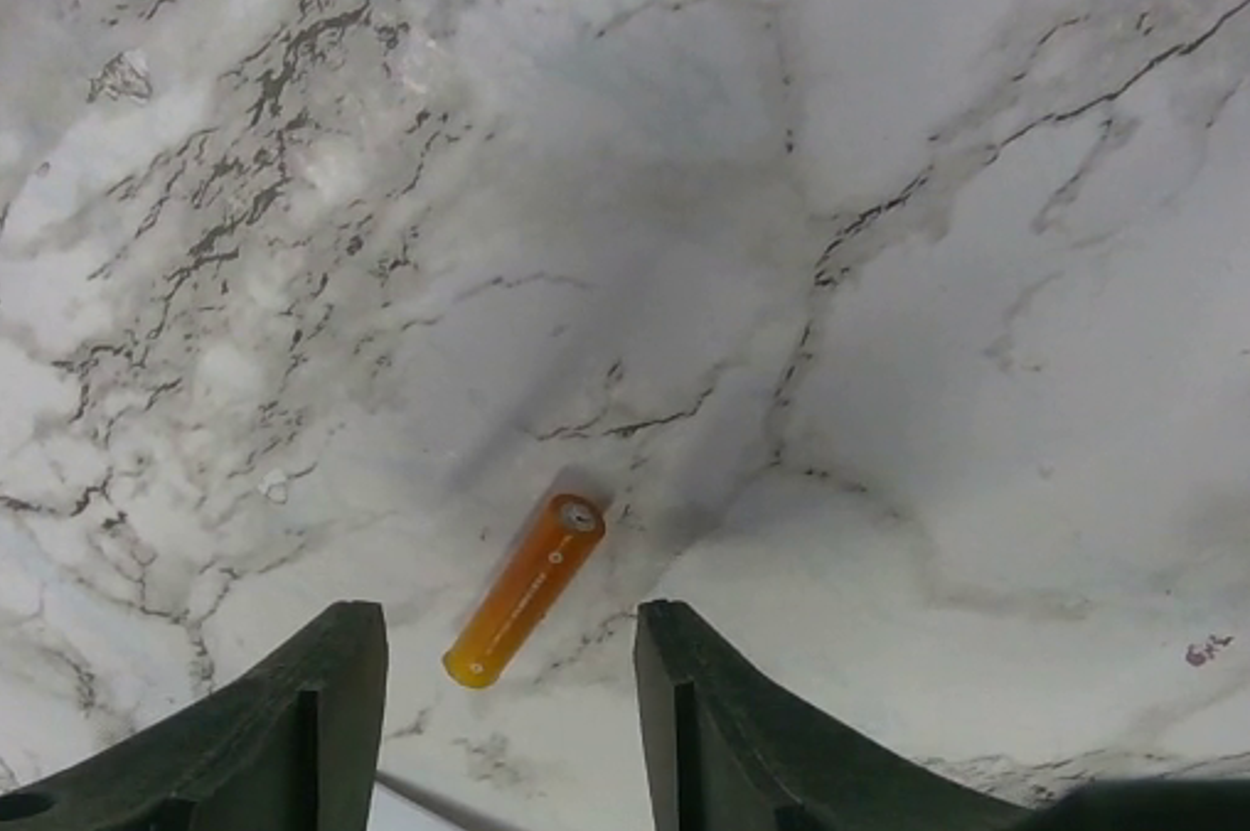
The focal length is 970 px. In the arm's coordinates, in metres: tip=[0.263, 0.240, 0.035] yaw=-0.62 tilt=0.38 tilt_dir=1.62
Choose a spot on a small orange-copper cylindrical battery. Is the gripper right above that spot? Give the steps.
Small orange-copper cylindrical battery: pixel (562, 537)
Where the gripper would land: (533, 572)
Error right in the picture ≈ 0.006 m
Error up in the picture ≈ 0.008 m
Picture right, in the arm's axes = (cos(yaw), sin(yaw)) = (cos(-0.62), sin(-0.62)) = (0.814, -0.581)
Picture up, in the arm's axes = (-sin(yaw), cos(yaw)) = (0.581, 0.814)
Move = error right × picture right + error up × picture up = 0.006 × (0.814, -0.581) + 0.008 × (0.581, 0.814) = (0.010, 0.003) m
Target = tip + move = (0.263, 0.240) + (0.010, 0.003) = (0.273, 0.243) m
Distance to move = √(0.010² + 0.003²) = 0.010 m
Lined up (within 0.02 m)? 0.010 < 0.02, so yes
